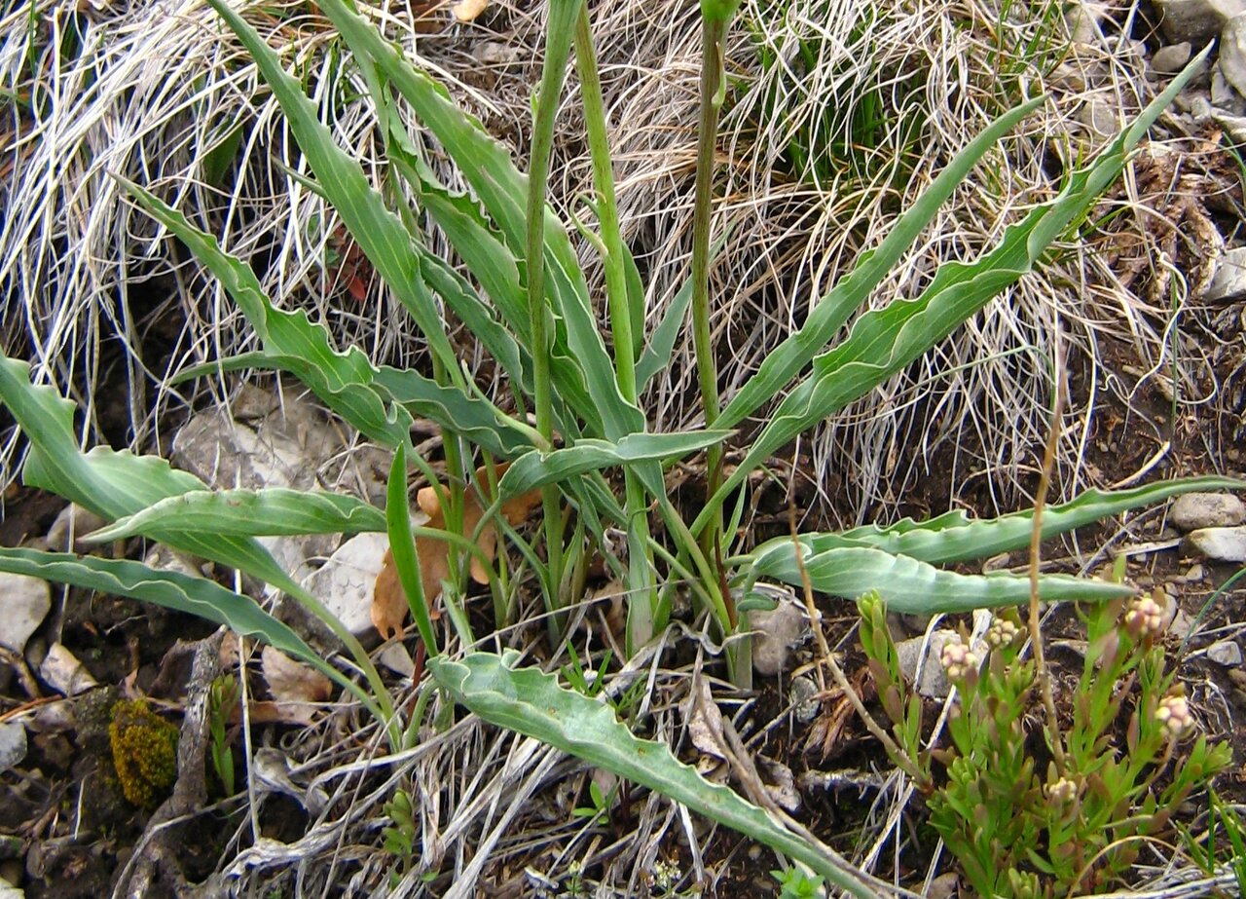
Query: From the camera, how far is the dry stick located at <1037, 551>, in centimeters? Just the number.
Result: 33.8
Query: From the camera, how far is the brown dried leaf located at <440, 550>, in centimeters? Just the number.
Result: 46.4
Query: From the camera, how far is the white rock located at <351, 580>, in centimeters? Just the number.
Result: 47.3
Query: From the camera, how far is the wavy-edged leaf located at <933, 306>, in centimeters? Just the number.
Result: 37.0
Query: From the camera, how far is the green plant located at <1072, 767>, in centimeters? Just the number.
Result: 36.6
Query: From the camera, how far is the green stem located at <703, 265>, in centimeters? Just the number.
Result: 37.7
